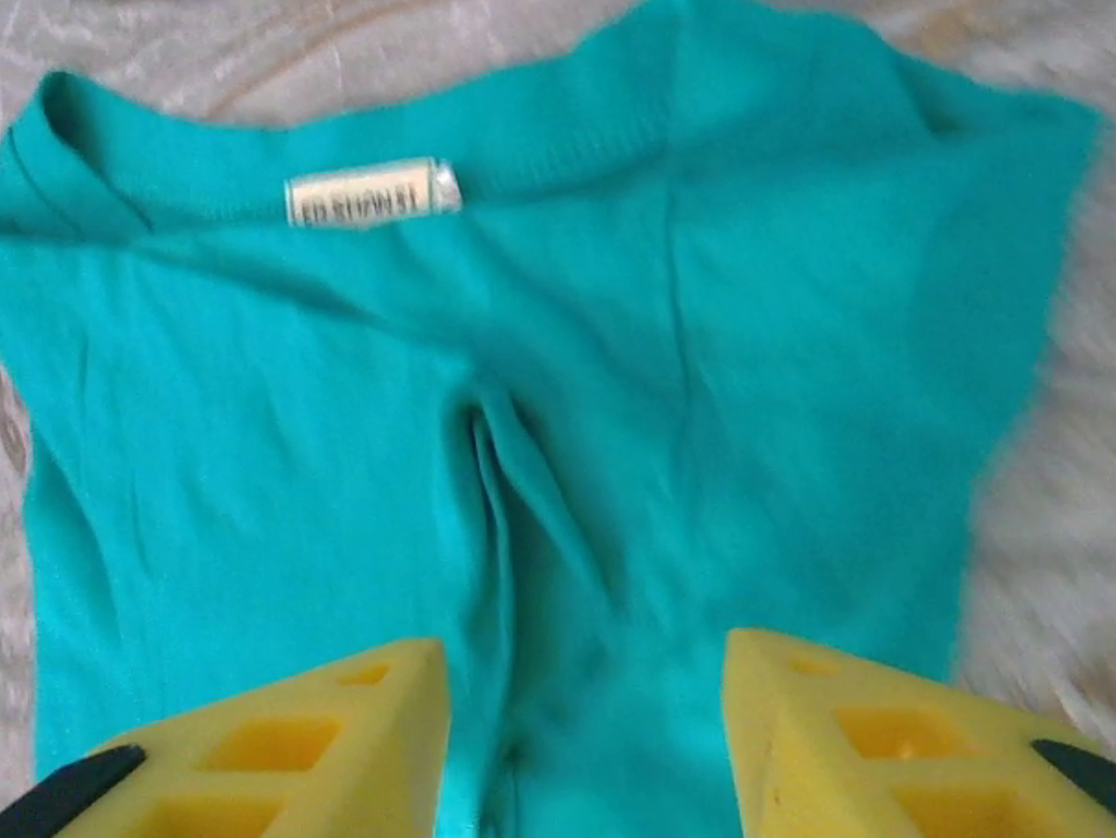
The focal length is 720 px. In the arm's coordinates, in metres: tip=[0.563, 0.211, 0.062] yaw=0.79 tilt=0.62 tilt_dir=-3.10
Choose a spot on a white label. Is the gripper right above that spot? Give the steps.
White label: pixel (375, 194)
Where the gripper would land: (676, 594)
Error right in the picture ~ -0.064 m
Error up in the picture ~ 0.076 m
Picture right, in the arm's axes = (cos(yaw), sin(yaw)) = (cos(0.79), sin(0.79)) = (0.704, 0.710)
Picture up, in the arm's axes = (-sin(yaw), cos(yaw)) = (-0.710, 0.704)
Move = error right * picture right + error up * picture up = -0.064 * (0.704, 0.710) + 0.076 * (-0.710, 0.704) = (-0.099, 0.008) m
Goal = tip + move = (0.563, 0.211) + (-0.099, 0.008) = (0.464, 0.219) m
Length of the move = sqrt((-0.099)**2 + 0.008**2) = 0.099 m
Lined up (within 0.02 m)? 0.099 >= 0.02, so no
